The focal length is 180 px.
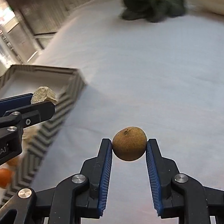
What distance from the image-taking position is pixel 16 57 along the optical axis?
1.812 m

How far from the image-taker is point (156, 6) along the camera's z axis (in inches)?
13.19

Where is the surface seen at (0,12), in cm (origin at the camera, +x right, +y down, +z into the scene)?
(-126.3, -105.5, 145.5)

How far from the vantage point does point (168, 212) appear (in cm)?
6.7

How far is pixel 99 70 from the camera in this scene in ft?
1.024

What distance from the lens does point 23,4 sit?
33.32 inches

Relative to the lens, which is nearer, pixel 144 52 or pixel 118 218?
pixel 118 218

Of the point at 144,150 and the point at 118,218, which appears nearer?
the point at 144,150

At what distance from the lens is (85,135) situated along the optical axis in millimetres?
245

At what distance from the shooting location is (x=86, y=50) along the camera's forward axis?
364 mm

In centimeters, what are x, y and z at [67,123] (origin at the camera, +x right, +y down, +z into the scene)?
(-6.9, 1.7, 26.7)

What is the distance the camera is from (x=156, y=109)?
233 millimetres

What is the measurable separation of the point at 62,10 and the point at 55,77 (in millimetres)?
665

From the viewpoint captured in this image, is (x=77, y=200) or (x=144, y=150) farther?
(x=144, y=150)

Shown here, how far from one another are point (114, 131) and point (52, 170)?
10.3cm

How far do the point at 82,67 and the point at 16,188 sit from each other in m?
0.242

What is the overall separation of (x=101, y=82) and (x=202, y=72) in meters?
0.164
